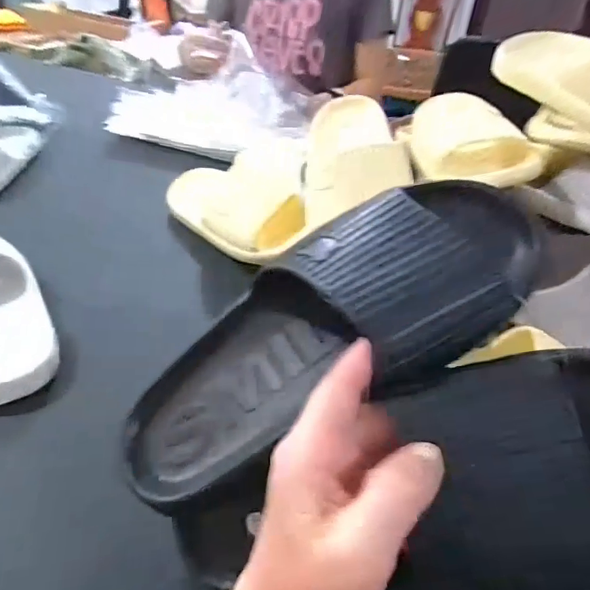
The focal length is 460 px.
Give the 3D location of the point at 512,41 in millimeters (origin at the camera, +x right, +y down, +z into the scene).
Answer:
(240, -278, 505)

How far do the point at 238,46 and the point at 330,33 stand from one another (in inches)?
13.72

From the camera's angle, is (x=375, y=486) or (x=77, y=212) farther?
(x=77, y=212)

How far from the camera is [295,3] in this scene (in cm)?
108.2

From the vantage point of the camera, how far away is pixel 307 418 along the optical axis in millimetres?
197

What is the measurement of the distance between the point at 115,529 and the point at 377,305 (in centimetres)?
38.4

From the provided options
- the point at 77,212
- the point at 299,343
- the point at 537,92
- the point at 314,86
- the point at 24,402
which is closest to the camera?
the point at 299,343

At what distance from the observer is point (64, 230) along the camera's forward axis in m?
0.684

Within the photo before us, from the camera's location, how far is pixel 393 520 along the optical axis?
17.2cm

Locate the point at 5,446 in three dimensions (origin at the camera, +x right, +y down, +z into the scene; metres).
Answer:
(-0.246, 0.129, 0.391)

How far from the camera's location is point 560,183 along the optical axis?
44.3cm

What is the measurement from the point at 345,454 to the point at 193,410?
4.40 inches

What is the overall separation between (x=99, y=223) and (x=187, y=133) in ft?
0.850

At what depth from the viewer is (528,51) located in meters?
0.481

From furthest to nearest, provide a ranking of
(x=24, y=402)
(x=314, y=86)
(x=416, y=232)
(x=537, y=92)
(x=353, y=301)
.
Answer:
(x=314, y=86), (x=537, y=92), (x=24, y=402), (x=416, y=232), (x=353, y=301)

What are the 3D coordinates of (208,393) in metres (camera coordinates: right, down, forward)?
(-0.052, 0.059, 0.275)

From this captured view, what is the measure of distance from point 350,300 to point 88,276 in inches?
20.35

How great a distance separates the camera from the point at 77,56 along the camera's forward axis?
1.580m

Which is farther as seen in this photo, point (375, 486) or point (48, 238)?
point (48, 238)

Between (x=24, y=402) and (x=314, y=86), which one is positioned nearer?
(x=24, y=402)

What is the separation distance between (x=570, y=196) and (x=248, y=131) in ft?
1.894

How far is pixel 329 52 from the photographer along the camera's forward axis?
1.144 metres

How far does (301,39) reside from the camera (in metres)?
1.097
